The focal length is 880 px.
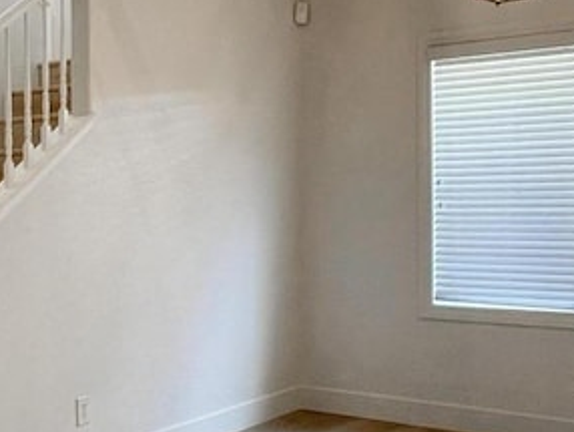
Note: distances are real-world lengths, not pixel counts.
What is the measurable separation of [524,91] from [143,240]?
2.32 meters

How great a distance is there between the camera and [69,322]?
13.0ft

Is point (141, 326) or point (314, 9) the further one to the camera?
point (314, 9)

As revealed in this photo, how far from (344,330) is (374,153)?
3.69ft

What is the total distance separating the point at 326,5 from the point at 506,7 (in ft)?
3.73

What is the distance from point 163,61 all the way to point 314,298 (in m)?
1.96

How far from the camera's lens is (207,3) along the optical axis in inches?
196

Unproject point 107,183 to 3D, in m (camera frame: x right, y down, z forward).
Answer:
(-0.87, -0.16, 4.21)

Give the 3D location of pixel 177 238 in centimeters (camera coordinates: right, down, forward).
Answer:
(-59, 12, 470)

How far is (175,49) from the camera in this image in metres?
4.73

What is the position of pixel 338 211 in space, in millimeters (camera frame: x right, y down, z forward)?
(317, -21, 5721)

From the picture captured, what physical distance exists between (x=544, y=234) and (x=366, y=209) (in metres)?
1.06

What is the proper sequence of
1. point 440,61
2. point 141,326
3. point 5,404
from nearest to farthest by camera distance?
point 5,404, point 141,326, point 440,61

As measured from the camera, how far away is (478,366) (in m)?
5.24

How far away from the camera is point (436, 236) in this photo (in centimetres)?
543

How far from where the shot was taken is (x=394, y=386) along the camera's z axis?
5493mm

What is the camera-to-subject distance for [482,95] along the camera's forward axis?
17.5 ft

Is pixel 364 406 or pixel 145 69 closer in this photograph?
pixel 145 69

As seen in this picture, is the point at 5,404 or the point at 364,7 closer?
the point at 5,404

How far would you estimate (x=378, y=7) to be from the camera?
5.59 metres

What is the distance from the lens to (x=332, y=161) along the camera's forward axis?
5.75 metres

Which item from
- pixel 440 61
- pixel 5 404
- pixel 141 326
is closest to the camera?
pixel 5 404

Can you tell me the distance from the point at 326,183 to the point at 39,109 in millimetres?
1920
